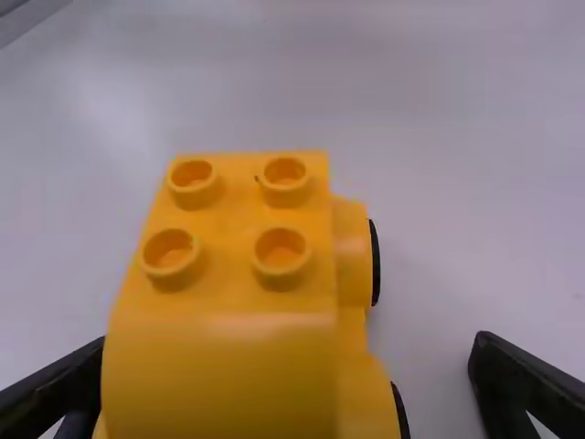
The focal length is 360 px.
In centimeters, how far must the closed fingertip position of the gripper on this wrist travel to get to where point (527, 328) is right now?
6.9

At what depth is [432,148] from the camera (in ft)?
0.535

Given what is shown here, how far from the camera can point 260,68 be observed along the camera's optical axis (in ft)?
0.738

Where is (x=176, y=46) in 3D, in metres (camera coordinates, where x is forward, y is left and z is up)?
(0.256, 0.084, 0.128)

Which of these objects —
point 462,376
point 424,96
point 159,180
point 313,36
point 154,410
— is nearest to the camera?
point 154,410

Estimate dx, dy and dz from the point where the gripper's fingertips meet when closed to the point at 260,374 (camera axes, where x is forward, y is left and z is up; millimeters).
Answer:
(-42, 6, 13)

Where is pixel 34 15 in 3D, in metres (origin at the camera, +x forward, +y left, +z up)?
(0.287, 0.209, 0.168)

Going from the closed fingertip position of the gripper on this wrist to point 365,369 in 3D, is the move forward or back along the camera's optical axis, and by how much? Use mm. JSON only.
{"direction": "back", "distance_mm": 24}

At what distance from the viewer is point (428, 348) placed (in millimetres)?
103

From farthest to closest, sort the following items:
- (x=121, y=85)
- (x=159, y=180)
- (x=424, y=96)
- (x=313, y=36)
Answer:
(x=313, y=36) → (x=121, y=85) → (x=424, y=96) → (x=159, y=180)

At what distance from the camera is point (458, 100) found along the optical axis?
0.618 ft

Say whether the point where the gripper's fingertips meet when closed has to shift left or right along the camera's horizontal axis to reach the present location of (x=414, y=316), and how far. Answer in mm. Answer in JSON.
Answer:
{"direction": "right", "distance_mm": 36}

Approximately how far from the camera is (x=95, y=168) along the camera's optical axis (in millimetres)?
167

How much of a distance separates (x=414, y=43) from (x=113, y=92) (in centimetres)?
19.5

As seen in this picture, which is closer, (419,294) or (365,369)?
(365,369)

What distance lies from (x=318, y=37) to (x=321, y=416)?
0.254 metres

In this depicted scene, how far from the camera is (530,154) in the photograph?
0.514ft

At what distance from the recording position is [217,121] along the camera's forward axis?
188 millimetres

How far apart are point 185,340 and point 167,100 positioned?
7.26 inches

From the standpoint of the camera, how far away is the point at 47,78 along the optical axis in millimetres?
234

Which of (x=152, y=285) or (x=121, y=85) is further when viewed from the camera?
(x=121, y=85)

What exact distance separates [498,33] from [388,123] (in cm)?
13.6

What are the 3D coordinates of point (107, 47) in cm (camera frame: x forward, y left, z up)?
(26.2, 13.7, 13.0)

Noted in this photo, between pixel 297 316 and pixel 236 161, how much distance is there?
3.7 cm

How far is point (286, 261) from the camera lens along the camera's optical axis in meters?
0.060

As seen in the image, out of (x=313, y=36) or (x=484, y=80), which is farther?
(x=313, y=36)

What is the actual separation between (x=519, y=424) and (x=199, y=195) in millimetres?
86
